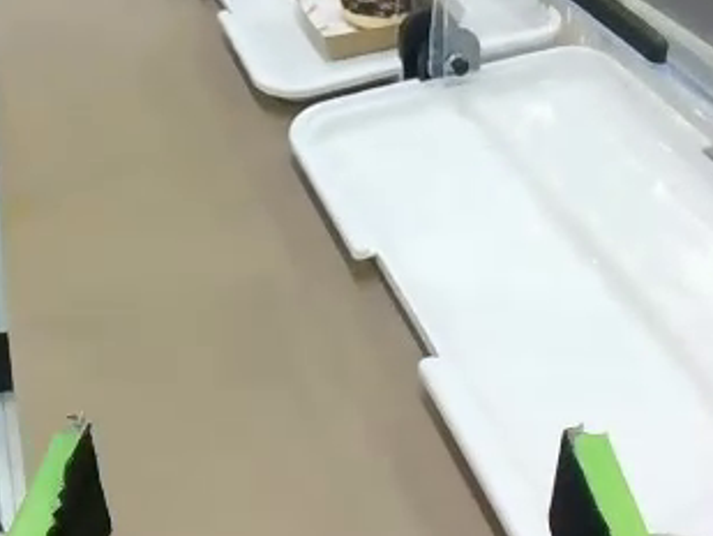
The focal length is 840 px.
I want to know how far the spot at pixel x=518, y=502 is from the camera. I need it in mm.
Roughly 431 mm.
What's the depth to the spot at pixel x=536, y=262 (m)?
Roughly 0.574 m.
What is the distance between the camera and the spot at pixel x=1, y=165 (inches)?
Roughly 27.3 in.
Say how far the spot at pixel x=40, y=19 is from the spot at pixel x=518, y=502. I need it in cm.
Roughly 76.2 cm.
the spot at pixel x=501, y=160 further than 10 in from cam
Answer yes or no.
Yes.
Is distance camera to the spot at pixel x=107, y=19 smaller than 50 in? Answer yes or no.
Yes.
